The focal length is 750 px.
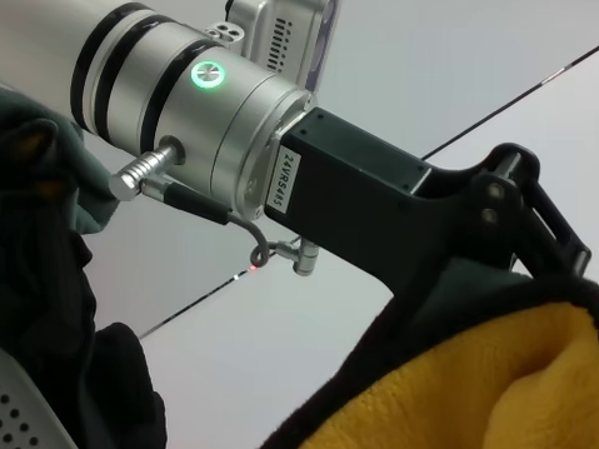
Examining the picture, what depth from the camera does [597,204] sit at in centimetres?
77.7

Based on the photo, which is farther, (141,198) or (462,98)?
(462,98)

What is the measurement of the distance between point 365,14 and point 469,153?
0.690 feet

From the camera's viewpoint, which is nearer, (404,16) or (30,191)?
(30,191)

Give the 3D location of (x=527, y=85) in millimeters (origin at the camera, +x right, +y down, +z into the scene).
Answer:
(279, -170, 941)

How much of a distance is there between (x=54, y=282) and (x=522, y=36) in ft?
2.232

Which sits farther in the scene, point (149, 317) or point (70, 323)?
point (149, 317)

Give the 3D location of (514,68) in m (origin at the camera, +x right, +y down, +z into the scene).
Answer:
(0.258, -0.187, 0.921)

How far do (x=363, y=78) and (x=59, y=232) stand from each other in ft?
1.492

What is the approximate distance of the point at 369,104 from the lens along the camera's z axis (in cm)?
83.4

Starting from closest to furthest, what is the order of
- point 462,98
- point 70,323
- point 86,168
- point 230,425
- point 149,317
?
point 70,323 < point 86,168 < point 230,425 < point 149,317 < point 462,98

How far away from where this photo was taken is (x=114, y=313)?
0.765m

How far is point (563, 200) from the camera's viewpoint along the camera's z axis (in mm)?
792

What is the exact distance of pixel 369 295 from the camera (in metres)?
0.760

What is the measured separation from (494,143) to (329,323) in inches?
12.27

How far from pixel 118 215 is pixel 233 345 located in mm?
171

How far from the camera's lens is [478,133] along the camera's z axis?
91.0cm

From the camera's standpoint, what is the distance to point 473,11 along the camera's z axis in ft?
2.819

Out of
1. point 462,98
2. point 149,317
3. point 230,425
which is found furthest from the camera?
point 462,98

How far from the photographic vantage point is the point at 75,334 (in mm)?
426

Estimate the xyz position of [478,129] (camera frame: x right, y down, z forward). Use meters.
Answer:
(0.215, -0.114, 0.916)

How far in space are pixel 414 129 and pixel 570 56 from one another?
24.6 centimetres

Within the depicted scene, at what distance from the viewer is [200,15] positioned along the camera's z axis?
2.296ft
